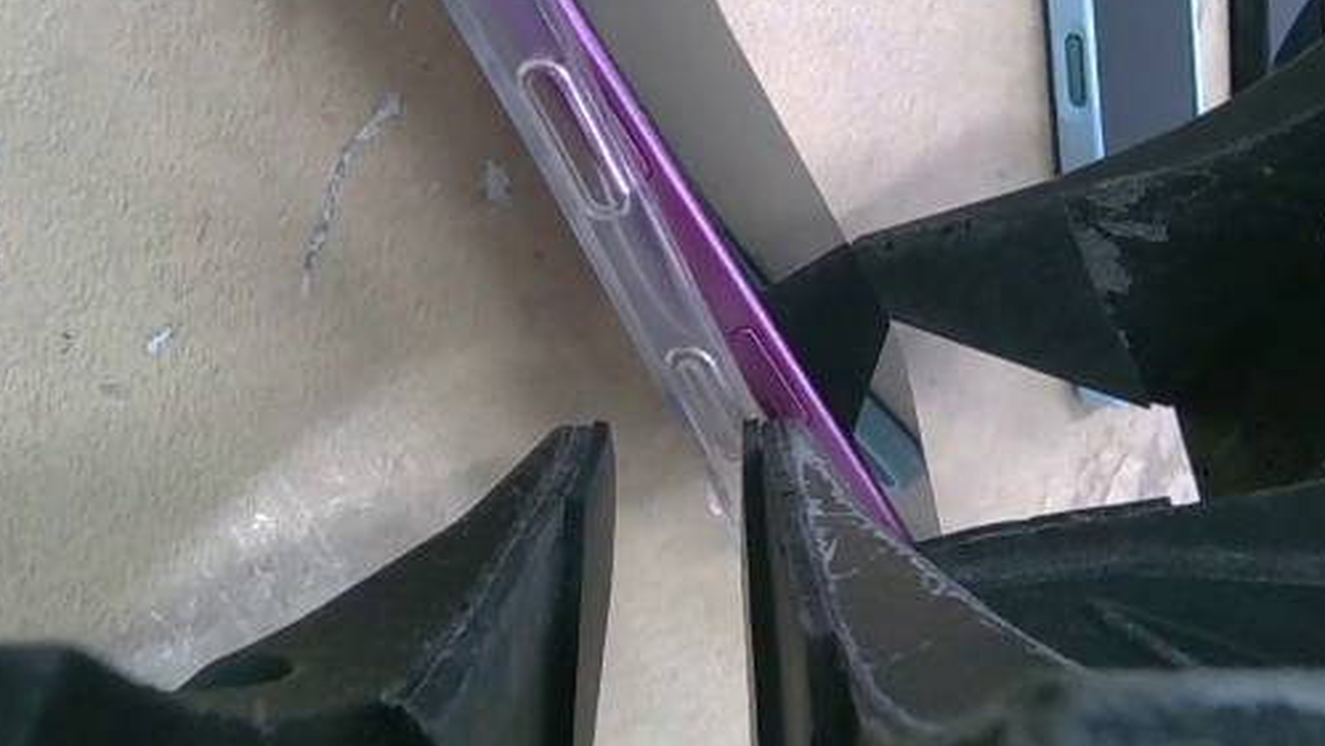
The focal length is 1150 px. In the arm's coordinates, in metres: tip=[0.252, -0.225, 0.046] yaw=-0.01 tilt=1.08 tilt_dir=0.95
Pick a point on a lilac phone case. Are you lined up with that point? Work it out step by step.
Lilac phone case: at (697, 322)
Where the gripper would land if lowered straight down: (682, 445)
Error right in the image: about -0.006 m
Error up in the image: about 0.017 m
Image right, in the arm's axes = (cos(yaw), sin(yaw)) = (cos(-0.01), sin(-0.01)) = (1.000, -0.010)
Image up, in the arm's axes = (-sin(yaw), cos(yaw)) = (0.010, 1.000)
Move = error right * image right + error up * image up = -0.006 * (1.000, -0.010) + 0.017 * (0.010, 1.000) = (-0.006, 0.017) m
Target = tip + move = (0.252, -0.225) + (-0.006, 0.017) = (0.246, -0.208) m
Length of the move = sqrt((-0.006)^2 + 0.017^2) = 0.018 m
Lined up (within 0.02 m)? 0.018 < 0.02, so yes
